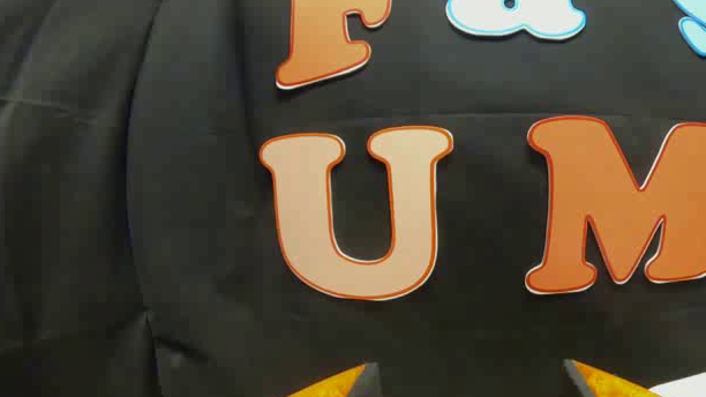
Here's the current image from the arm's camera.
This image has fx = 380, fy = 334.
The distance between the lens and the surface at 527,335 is 0.48 m.
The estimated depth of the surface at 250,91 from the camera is 0.61 m.
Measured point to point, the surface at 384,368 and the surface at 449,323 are 0.15 m apart.
